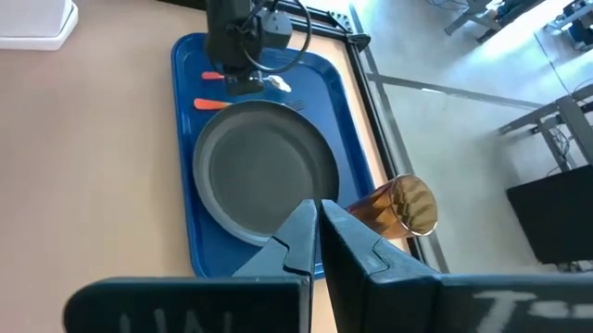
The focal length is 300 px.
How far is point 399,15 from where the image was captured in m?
3.10

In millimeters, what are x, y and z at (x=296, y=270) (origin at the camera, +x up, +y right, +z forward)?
(-21, 0, 61)

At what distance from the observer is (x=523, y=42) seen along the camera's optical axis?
13.893 ft

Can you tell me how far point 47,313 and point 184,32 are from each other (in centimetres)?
48.6

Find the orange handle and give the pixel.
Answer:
(211, 76)

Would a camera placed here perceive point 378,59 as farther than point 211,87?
Yes

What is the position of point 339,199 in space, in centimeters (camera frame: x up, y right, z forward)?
(-6.3, 8.3, 57.4)

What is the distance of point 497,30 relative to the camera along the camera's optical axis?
3.76 m

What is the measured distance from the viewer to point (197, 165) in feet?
1.42

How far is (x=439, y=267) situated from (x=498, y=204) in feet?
3.38

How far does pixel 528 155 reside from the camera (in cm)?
307.3

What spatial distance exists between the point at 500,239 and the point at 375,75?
161.4cm

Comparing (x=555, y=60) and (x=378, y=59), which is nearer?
(x=378, y=59)

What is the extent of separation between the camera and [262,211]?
1.539 ft

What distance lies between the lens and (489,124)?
298.3 cm

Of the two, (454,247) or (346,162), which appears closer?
(346,162)

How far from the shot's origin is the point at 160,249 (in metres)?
0.40

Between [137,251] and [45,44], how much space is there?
328 mm
